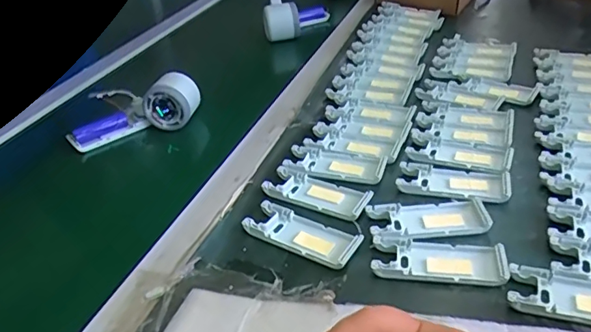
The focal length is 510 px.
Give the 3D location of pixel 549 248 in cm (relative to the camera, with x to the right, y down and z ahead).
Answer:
(21.1, 6.8, 42.4)

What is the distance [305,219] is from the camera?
0.476 m

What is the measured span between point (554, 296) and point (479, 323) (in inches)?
2.96

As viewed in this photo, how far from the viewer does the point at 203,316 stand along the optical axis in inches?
15.04

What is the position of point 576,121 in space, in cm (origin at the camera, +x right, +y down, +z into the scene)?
(31.5, -5.0, 57.3)

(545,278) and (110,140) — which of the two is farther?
(110,140)

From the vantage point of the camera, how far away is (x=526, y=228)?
0.453 meters

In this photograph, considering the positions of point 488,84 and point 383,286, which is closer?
point 383,286

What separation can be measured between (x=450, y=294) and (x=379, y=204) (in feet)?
0.359

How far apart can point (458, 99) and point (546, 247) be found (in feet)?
0.877

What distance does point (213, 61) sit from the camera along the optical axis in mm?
1948

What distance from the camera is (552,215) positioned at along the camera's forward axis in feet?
1.471

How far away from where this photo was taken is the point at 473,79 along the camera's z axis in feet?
2.229

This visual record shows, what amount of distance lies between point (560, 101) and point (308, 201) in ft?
1.131

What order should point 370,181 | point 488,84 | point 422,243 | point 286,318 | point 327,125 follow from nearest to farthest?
point 286,318, point 422,243, point 370,181, point 327,125, point 488,84

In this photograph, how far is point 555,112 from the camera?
59.2 cm

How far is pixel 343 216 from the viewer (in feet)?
1.554

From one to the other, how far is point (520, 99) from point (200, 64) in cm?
151.1

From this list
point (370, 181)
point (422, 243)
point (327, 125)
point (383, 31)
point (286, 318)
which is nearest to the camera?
point (286, 318)

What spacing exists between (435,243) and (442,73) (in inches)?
13.38

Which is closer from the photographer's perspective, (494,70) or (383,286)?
(383,286)

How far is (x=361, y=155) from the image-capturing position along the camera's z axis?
1.818 ft

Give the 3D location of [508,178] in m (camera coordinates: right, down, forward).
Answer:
(0.207, 0.012, 0.495)
